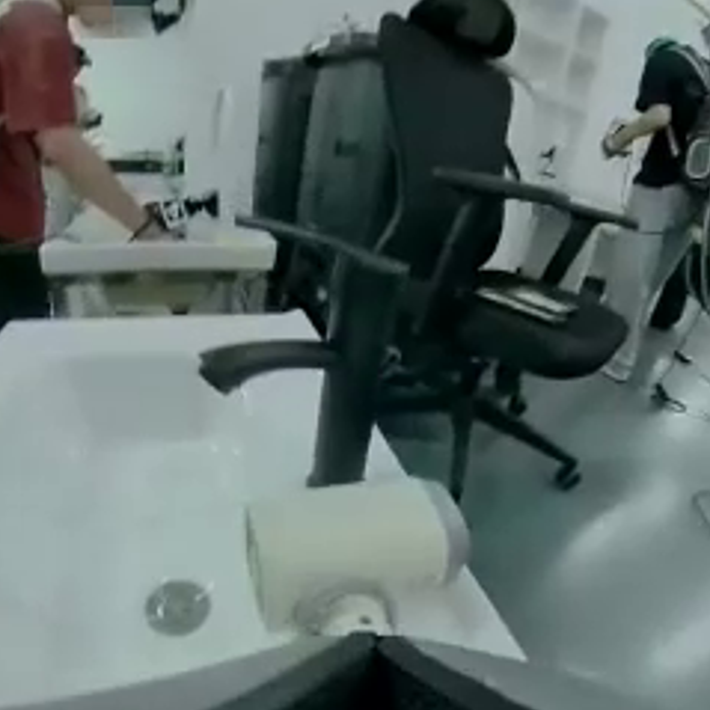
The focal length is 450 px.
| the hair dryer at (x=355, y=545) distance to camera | 22.4 cm. |
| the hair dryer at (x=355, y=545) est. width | 6.1 cm. |
